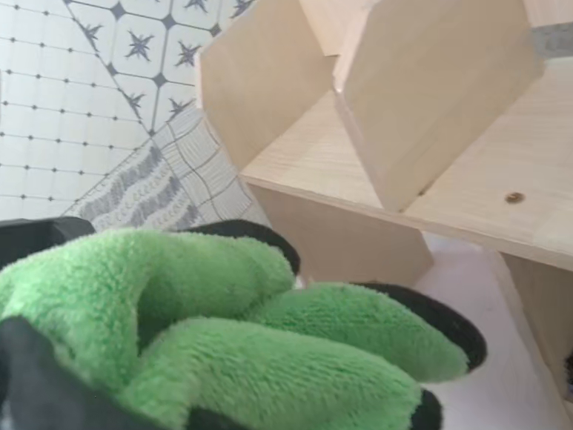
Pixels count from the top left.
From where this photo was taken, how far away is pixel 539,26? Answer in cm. 40.6 centimetres.
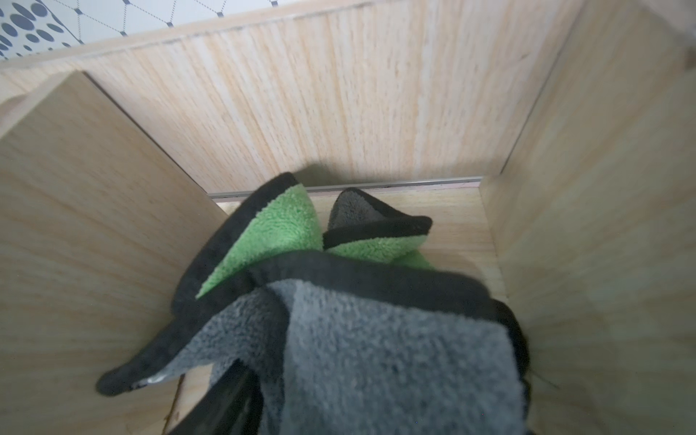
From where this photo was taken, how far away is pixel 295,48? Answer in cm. 8.9 centimetres.
